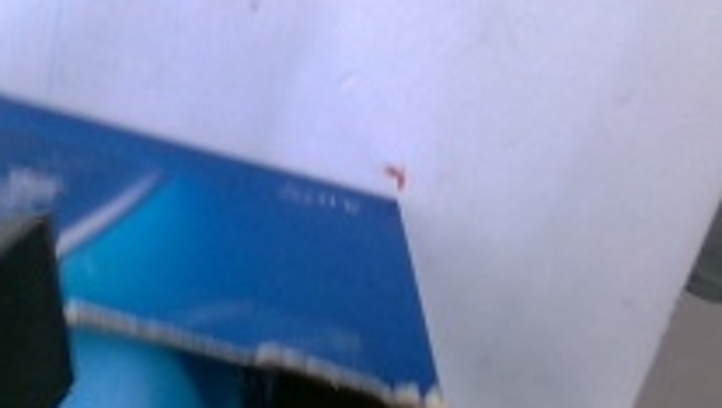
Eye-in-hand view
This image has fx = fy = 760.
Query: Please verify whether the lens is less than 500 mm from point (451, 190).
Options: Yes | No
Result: Yes
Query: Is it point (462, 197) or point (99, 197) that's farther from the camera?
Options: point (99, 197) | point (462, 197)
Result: point (462, 197)
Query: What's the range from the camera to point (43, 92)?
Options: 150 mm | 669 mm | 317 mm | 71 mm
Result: 317 mm
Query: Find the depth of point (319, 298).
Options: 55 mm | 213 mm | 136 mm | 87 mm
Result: 213 mm
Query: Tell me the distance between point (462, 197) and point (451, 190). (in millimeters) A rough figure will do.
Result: 6 mm.
